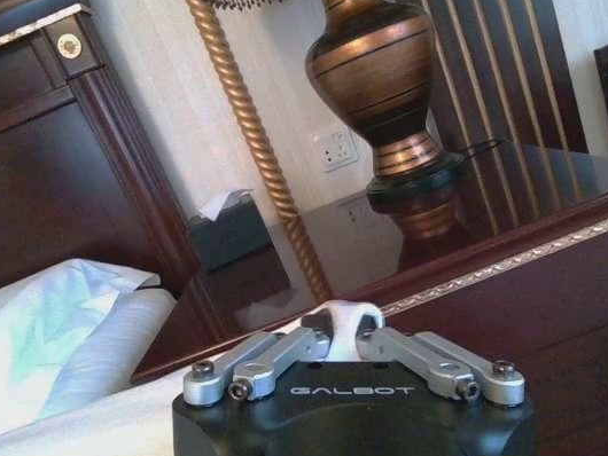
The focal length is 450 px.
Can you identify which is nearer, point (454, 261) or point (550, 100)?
point (454, 261)

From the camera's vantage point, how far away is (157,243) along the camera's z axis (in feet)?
2.996

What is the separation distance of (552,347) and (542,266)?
102 millimetres

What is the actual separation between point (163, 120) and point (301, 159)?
0.296 metres

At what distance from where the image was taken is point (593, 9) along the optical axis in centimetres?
94.8

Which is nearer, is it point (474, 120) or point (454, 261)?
point (454, 261)

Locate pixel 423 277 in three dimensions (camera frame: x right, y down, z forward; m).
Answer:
(0.128, 0.053, 0.477)

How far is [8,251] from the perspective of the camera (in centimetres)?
89.8

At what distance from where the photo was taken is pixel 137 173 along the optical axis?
0.869m

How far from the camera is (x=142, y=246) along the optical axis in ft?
3.016

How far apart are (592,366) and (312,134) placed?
0.643 metres

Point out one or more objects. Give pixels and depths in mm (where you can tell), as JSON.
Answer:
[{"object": "nightstand", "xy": [469, 229]}, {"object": "bronze lamp", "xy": [372, 68], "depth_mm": 592}]

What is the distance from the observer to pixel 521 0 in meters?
0.877

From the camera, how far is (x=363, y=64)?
591 mm

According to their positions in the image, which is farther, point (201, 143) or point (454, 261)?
point (201, 143)

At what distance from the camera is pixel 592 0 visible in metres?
0.943

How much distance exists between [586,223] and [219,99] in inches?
27.63

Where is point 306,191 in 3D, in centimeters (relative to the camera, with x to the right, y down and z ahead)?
(0.7, -7.9, 98.1)
